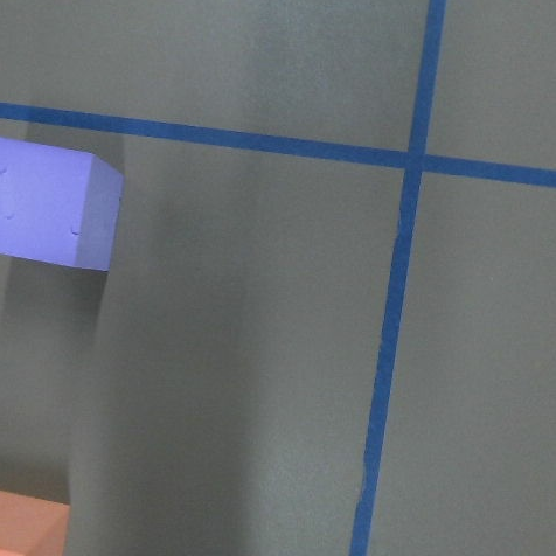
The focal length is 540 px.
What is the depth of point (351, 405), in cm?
33.1
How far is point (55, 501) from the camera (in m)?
0.344
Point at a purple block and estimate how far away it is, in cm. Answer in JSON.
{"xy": [47, 200], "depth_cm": 28.3}
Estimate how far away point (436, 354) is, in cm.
32.8
